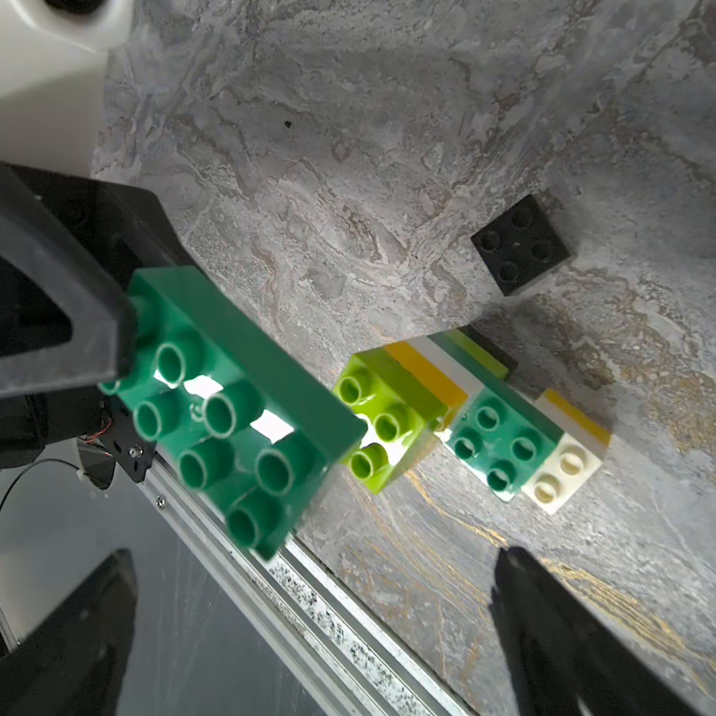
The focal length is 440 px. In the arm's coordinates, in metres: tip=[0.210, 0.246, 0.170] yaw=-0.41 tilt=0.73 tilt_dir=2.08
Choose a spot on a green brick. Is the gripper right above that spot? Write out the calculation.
Green brick: at (505, 437)
Going straight down, the gripper lands at: (473, 447)
Offset right in the image ≈ 0.012 m
Offset up in the image ≈ 0.005 m
Image right, in the arm's axes = (cos(yaw), sin(yaw)) = (cos(-0.41), sin(-0.41)) = (0.917, -0.399)
Image up, in the arm's axes = (-sin(yaw), cos(yaw)) = (0.399, 0.917)
Move = offset right · image right + offset up · image up = 0.012 · (0.917, -0.399) + 0.005 · (0.399, 0.917) = (0.013, 0.000) m
New position = tip + move = (0.210, 0.246) + (0.013, 0.000) = (0.223, 0.246) m
Length of the move = √(0.013² + 0.000²) = 0.013 m
Lined up (within 0.02 m)? 0.013 < 0.02, so yes
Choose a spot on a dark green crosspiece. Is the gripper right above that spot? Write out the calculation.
Dark green crosspiece: at (251, 429)
Going straight down, the gripper lands at: (473, 447)
Offset right in the image ≈ -0.014 m
Offset up in the image ≈ 0.029 m
Image right, in the arm's axes = (cos(yaw), sin(yaw)) = (cos(-0.41), sin(-0.41)) = (0.917, -0.399)
Image up, in the arm's axes = (-sin(yaw), cos(yaw)) = (0.399, 0.917)
Move = offset right · image right + offset up · image up = -0.014 · (0.917, -0.399) + 0.029 · (0.399, 0.917) = (-0.001, 0.032) m
New position = tip + move = (0.210, 0.246) + (-0.001, 0.032) = (0.209, 0.278) m
Length of the move = √((-0.001)² + 0.032²) = 0.032 m
Lined up (within 0.02 m)? 0.032 ≥ 0.02, so no
